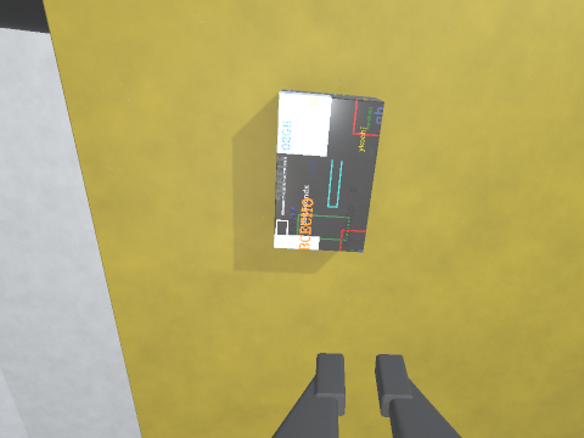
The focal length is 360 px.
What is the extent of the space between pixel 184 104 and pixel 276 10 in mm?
119

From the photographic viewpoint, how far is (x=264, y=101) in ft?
1.138

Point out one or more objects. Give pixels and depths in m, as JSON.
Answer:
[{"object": "box", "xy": [325, 169], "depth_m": 0.323}]

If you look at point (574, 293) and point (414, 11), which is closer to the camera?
point (414, 11)

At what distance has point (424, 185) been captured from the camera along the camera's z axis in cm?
37.2

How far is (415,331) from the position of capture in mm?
447

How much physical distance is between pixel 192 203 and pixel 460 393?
1.433 ft

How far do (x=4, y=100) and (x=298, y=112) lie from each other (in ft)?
3.780

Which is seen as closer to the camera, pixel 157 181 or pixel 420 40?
pixel 420 40

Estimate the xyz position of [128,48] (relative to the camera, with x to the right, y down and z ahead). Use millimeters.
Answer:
(-143, -150, 334)

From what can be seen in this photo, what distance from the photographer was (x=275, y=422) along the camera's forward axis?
0.515m

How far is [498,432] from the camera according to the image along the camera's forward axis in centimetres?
51.7

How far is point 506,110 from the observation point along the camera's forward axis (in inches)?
13.36

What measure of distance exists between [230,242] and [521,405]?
0.473m

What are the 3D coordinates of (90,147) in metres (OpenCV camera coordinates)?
(-0.193, -0.069, 0.371)

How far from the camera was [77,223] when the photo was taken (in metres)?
1.236

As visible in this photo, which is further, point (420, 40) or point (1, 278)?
point (1, 278)

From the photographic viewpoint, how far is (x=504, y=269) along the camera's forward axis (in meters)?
0.409
